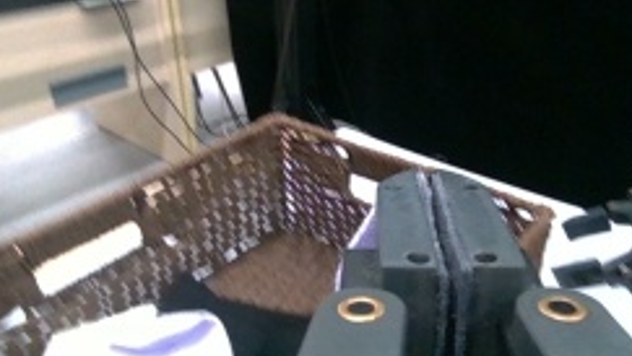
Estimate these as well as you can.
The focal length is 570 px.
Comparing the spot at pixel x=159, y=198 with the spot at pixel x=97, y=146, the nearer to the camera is the spot at pixel x=159, y=198.
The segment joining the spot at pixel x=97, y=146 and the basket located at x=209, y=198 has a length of 181 cm.
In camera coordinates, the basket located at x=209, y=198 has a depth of 48 cm.
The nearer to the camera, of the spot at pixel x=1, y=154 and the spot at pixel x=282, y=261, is the spot at pixel x=282, y=261.
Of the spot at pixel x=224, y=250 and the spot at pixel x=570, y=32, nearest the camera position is the spot at pixel x=224, y=250.
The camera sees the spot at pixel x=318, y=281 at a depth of 48 cm.
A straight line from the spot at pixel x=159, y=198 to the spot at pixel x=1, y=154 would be 193 cm long.
